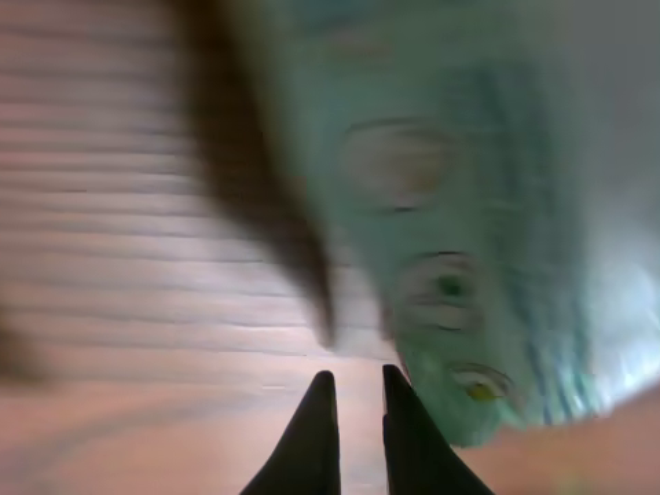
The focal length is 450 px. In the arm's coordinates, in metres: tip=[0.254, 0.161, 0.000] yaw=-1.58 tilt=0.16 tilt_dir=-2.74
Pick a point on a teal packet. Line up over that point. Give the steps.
Teal packet: at (530, 150)
Where the gripper would land: (342, 359)
Gap right in the picture ≈ 0.034 m
Gap up in the picture ≈ 0.052 m
Picture right, in the arm's axes = (cos(yaw), sin(yaw)) = (cos(-1.58), sin(-1.58)) = (-0.009, -1.000)
Picture up, in the arm's axes = (-sin(yaw), cos(yaw)) = (1.000, -0.009)
Move = gap right · picture right + gap up · picture up = 0.034 · (-0.009, -1.000) + 0.052 · (1.000, -0.009) = (0.052, -0.034) m
New position = tip + move = (0.254, 0.161) + (0.052, -0.034) = (0.306, 0.127) m
Length of the move = √(0.052² + (-0.034)²) = 0.062 m
Lined up already (within 0.02 m)? 0.062 ≥ 0.02, so no
